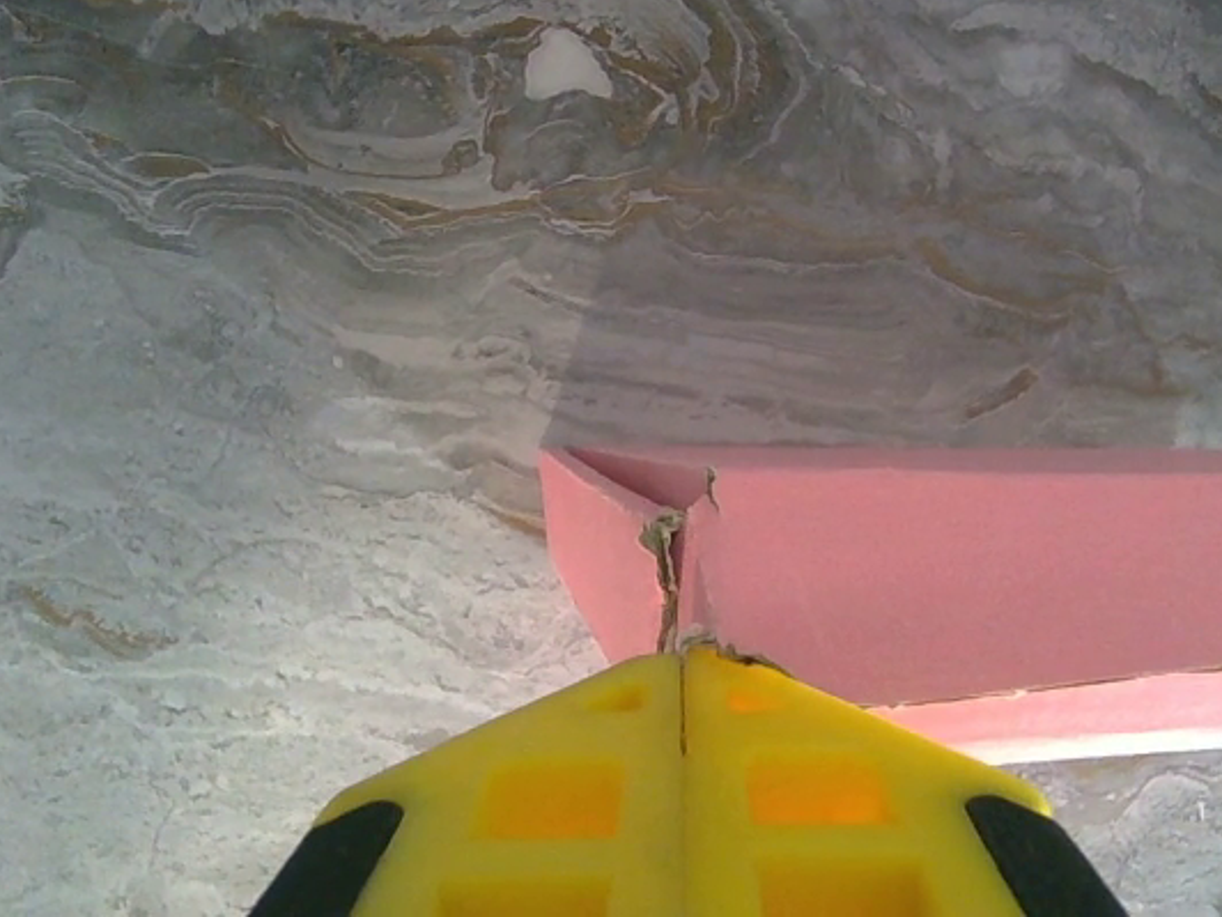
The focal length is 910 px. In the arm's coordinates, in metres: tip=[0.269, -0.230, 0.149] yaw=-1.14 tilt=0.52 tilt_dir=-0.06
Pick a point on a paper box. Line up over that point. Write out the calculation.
Paper box: pixel (1021, 559)
Going straight down, the gripper lands at: (533, 512)
Error right in the image ≈ 0.045 m
Error up in the image ≈ 0.011 m, after correcting for the viewing angle (in raw pixels, the point is below the landing spot)
Image right, in the arm's axes = (cos(yaw), sin(yaw)) = (cos(-1.14), sin(-1.14)) = (0.418, -0.909)
Image up, in the arm's axes = (-sin(yaw), cos(yaw)) = (0.909, 0.418)
Move = error right * image right + error up * image up = 0.045 * (0.418, -0.909) + 0.011 * (0.909, 0.418) = (0.029, -0.036) m
Target = tip + move = (0.269, -0.230) + (0.029, -0.036) = (0.298, -0.266) m
Length of the move = sqrt(0.029^2 + (-0.036)^2) = 0.046 m
Lined up before the move (within 0.02 m)? 0.046 >= 0.02, so no
